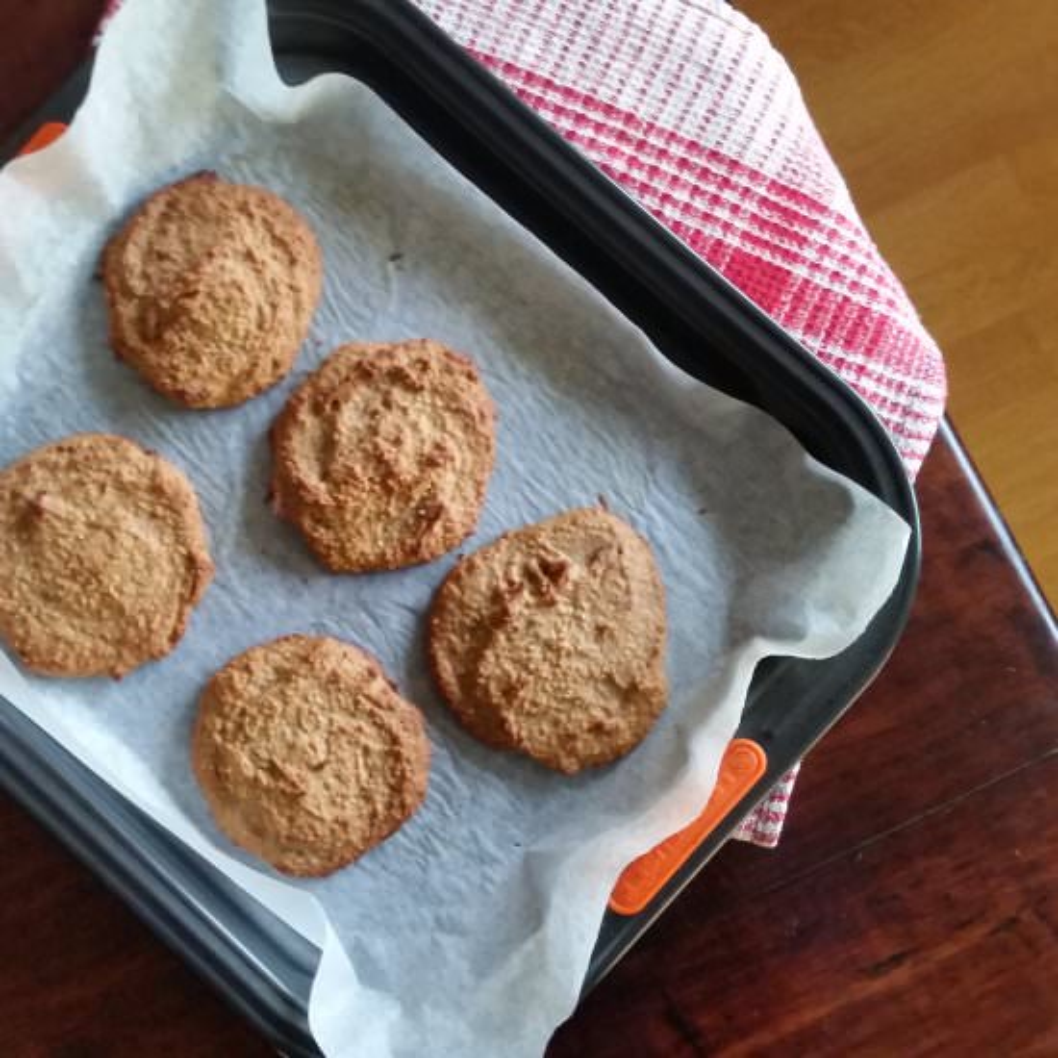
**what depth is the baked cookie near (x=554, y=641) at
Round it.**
I'd say 65 cm.

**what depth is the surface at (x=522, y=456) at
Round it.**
I'd say 67 cm.

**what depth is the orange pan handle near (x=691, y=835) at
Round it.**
I'd say 62 cm.

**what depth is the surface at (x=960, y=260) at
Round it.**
I'd say 86 cm.

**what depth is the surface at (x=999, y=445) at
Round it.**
I'd say 86 cm.

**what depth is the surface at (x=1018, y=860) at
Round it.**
I'd say 67 cm.

